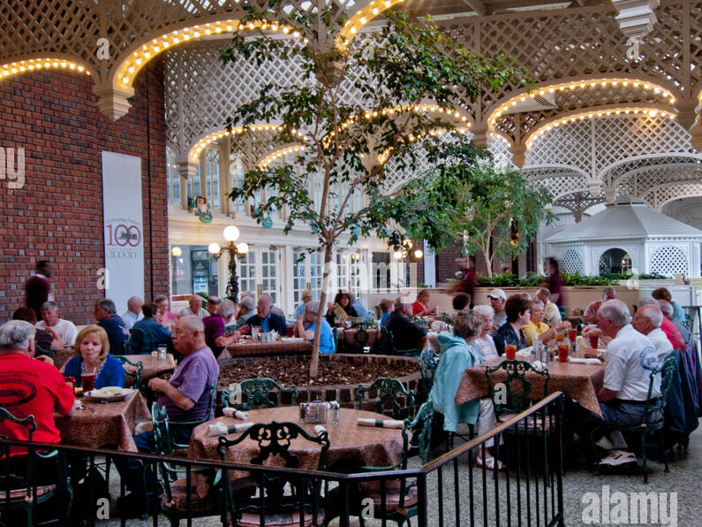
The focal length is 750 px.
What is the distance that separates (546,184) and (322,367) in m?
16.9

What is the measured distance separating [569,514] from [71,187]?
8871mm

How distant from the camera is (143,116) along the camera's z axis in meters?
12.7

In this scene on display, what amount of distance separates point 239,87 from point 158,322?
18.6ft

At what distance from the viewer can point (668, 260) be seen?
21.9 m

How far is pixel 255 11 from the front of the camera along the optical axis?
687 cm

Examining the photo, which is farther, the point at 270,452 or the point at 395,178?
the point at 395,178

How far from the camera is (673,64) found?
10.2 meters

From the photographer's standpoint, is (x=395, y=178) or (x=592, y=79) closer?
(x=592, y=79)

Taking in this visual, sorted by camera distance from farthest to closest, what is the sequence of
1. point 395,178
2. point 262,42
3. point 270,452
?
point 395,178 > point 262,42 > point 270,452

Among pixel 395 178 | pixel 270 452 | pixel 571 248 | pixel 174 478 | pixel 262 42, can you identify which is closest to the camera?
pixel 270 452

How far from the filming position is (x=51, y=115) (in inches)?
430

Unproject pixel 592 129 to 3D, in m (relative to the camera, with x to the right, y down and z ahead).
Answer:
(5.24, -2.88, 16.38)

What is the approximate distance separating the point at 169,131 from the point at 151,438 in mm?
9355

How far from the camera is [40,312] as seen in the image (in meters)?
9.61

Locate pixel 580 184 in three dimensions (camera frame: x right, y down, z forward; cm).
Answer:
(694, -237, 2273)

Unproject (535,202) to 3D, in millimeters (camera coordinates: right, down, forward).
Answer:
(5051, -1635, 20570)

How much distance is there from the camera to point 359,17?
7563 mm

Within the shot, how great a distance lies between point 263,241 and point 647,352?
40.7ft

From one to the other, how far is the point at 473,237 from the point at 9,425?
16.7m

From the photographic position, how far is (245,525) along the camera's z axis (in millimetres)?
3305

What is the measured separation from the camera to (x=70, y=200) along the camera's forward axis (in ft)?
36.2

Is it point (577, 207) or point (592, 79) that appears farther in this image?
point (577, 207)
